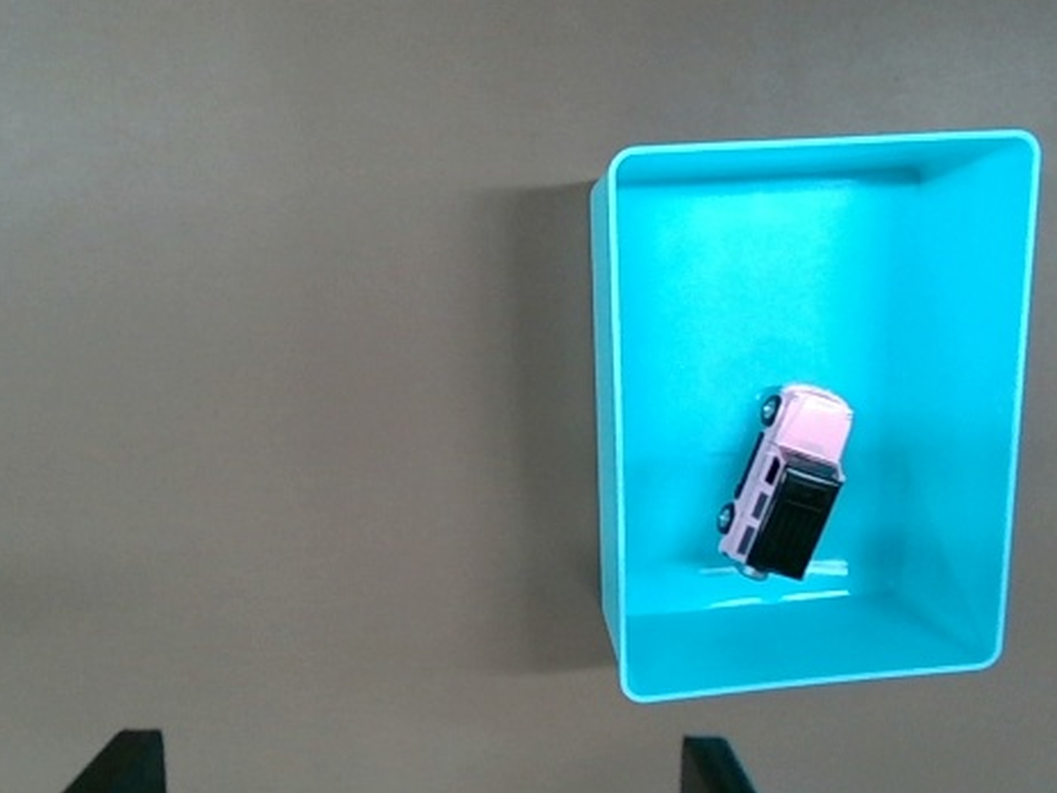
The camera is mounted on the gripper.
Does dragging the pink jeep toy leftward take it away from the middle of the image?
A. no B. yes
A. no
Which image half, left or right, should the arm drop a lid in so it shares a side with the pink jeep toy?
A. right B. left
A. right
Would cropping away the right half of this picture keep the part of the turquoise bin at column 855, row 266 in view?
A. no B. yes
A. no
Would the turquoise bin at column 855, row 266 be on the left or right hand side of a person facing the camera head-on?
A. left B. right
A. left
